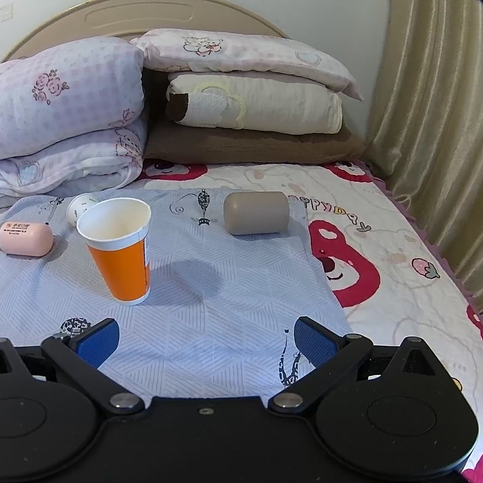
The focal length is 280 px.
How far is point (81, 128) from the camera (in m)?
0.509
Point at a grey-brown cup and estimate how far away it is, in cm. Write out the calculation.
Pixel: (256, 213)
Edge pixels: (222, 214), (289, 211)
Apparent size = √((289 − 222)² + (214 − 211)²) = 67 px
Physical size ≈ 11.5 cm
Depth = focal length × physical size / apparent size = 280 × 11.5 / 67 = 48.1 cm
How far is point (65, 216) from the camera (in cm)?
50.7
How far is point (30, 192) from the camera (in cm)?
54.2
